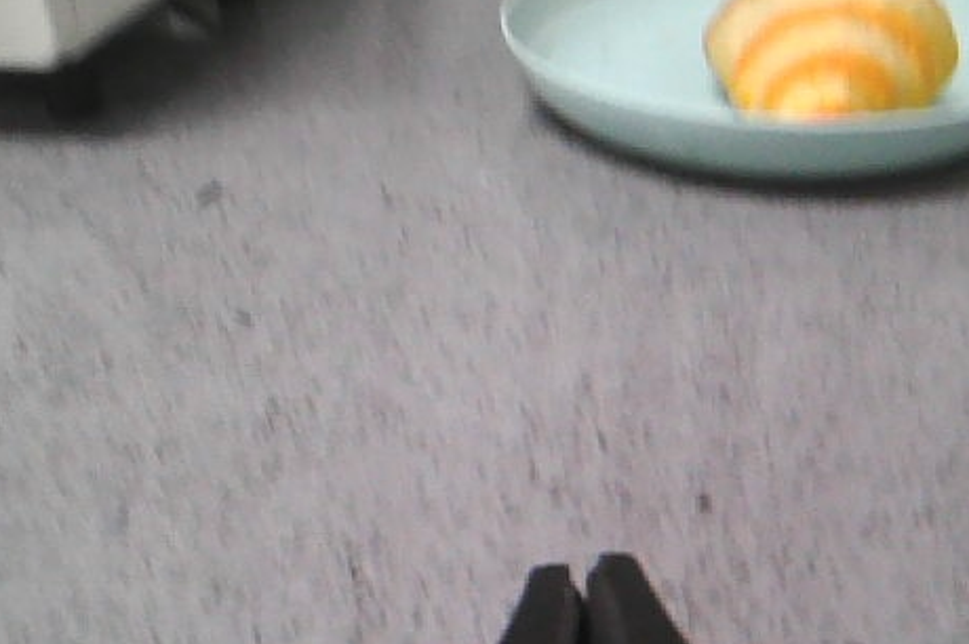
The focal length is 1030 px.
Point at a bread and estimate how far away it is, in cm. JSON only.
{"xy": [837, 32], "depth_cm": 32.4}
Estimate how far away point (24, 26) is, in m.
0.314
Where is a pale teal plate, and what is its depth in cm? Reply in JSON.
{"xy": [603, 30], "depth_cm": 43.2}
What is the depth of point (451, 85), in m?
0.397
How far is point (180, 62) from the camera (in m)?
0.406
